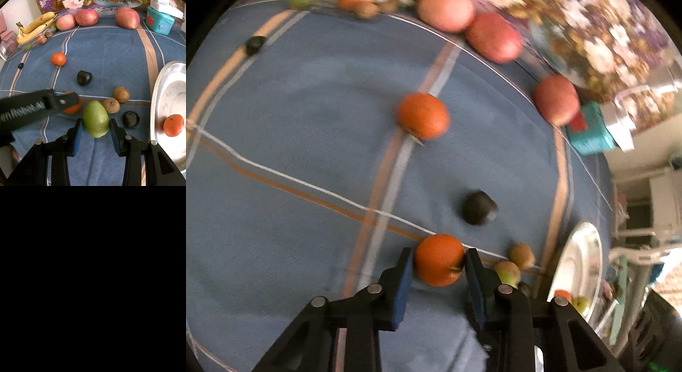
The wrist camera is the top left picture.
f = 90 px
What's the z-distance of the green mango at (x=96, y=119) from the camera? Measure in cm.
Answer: About 10.5 centimetres
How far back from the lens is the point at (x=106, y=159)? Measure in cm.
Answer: About 11.5 centimetres
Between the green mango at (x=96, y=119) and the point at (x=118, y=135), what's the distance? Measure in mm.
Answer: About 37 millimetres
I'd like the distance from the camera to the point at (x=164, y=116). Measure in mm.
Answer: About 115 millimetres
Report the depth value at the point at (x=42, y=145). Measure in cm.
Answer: About 6.0 centimetres
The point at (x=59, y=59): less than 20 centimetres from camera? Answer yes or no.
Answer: Yes
